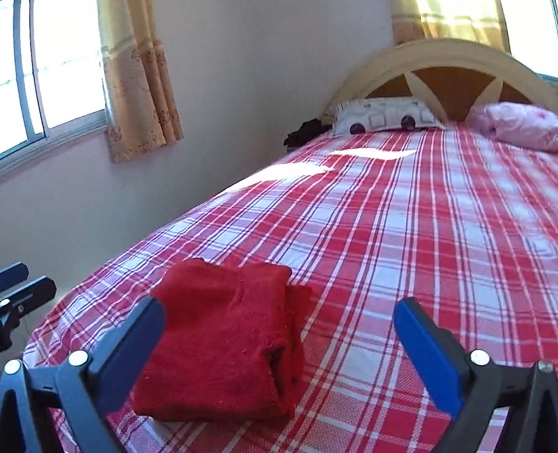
what is distance between the point at (219, 241) and the headboard at (456, 63)
I need it in m. roughly 1.69 meters
Which is nearer in depth, the point at (377, 59) or the point at (250, 436)? the point at (250, 436)
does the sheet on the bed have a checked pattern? yes, the sheet has a red and white checked pattern.
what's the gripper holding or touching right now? nothing
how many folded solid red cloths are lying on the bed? just one
Looking at this photo, what's the depth of the headboard at (456, 63)? I need it in m. roughly 1.19 meters
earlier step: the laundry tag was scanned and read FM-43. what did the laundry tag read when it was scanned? the laundry tag read FM-43.
